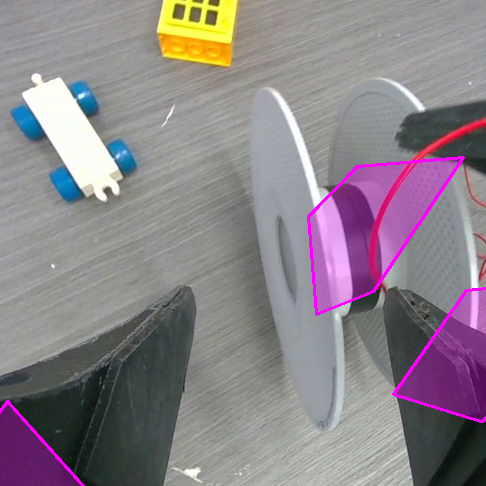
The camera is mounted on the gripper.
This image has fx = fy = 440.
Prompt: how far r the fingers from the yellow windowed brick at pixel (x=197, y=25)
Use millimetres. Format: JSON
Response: {"value_mm": 328}

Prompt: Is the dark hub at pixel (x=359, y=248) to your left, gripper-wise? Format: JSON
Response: {"value": false}

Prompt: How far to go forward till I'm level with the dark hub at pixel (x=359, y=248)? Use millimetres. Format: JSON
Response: {"value_mm": 66}

